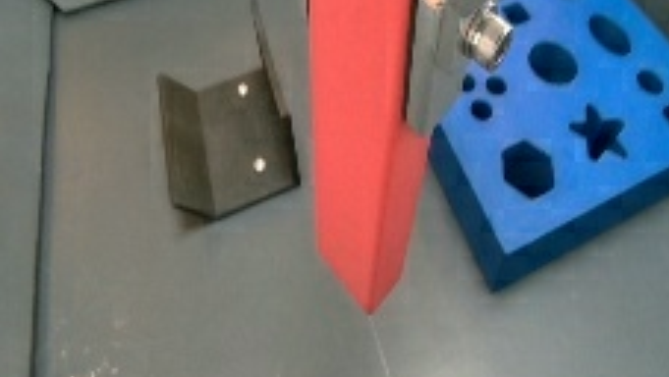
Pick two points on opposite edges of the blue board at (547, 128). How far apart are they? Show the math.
Real size ≈ 23.7 cm
Edges: (455, 212), (656, 31)
Apparent size = √((656 − 455)² + (212 − 31)²) = 270 px
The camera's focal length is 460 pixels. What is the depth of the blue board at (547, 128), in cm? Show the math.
Distance = focal length × real size ÷ apparent size = 460 × 23.7 ÷ 270 = 40.4 cm
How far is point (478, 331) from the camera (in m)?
0.350
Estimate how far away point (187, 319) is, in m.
0.362
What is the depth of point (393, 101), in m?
0.134
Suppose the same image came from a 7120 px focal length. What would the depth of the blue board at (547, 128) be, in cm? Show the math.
Distance = focal length × real size ÷ apparent size = 7120 × 23.7 ÷ 270 = 625.0 cm
